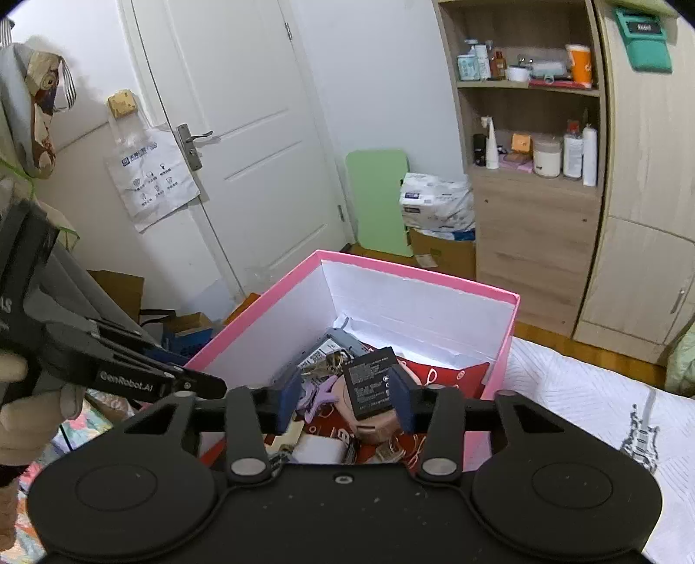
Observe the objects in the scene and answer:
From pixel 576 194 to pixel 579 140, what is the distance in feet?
0.563

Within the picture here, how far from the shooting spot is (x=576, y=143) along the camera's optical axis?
69.6 centimetres

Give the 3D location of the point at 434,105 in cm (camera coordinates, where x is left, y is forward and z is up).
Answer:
(-37.9, 113.0, 82.1)

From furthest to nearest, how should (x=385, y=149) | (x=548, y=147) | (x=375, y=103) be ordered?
(x=385, y=149), (x=375, y=103), (x=548, y=147)

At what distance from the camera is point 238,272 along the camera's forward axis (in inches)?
53.06

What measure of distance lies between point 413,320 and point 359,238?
1599mm

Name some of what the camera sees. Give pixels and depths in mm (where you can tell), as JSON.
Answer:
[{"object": "white quilted bed", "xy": [577, 390], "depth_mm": 235}, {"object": "pink box", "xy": [499, 347]}]

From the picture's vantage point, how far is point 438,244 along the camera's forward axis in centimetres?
136.1

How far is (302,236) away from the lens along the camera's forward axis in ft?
5.209

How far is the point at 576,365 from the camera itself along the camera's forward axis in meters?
0.252

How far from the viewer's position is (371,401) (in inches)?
10.20

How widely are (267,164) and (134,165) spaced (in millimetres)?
605

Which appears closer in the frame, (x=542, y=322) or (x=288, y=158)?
(x=542, y=322)

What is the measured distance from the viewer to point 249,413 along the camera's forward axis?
78 mm

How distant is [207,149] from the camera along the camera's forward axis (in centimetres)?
107.6

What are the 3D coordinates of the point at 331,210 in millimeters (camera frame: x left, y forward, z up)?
(66, 1689, 490)

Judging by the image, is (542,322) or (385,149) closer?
(542,322)

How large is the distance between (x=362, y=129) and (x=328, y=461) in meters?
1.520
